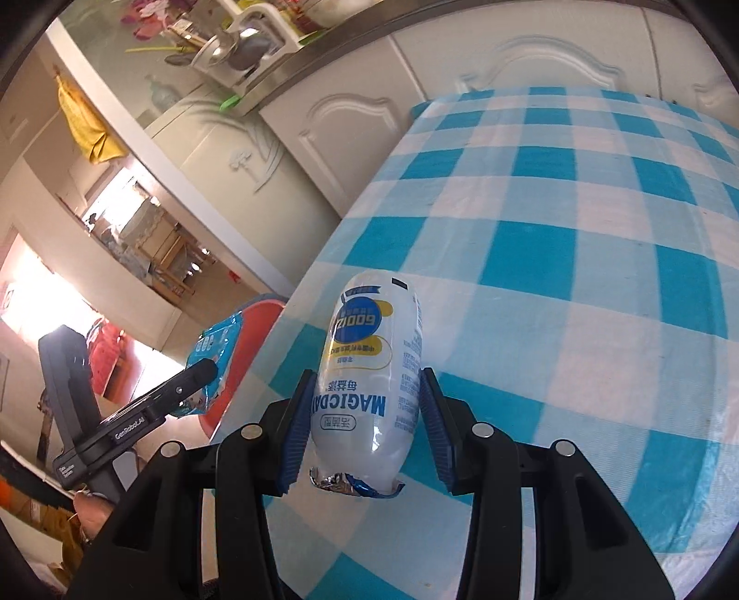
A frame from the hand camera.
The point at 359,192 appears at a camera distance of sixty-nine centimetres.
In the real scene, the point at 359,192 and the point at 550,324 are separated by sixty-five centimetres, point to point.
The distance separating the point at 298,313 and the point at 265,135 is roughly sixty-nine centimetres.
